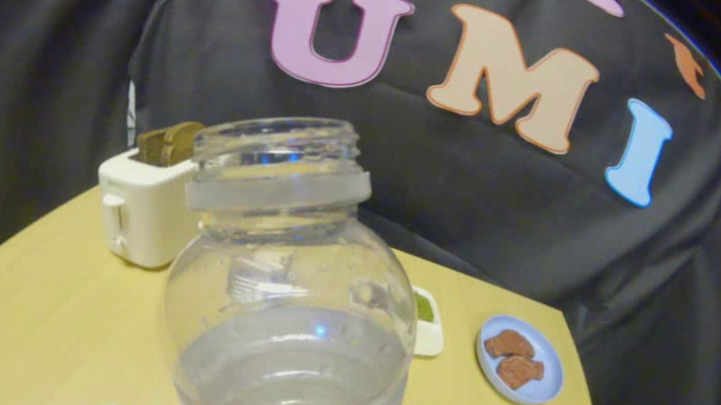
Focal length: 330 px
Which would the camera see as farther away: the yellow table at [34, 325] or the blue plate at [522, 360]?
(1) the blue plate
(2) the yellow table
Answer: 1
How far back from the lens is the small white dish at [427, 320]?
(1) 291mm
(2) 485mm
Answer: 2
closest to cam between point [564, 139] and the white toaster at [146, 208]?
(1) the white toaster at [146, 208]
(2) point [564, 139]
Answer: 1
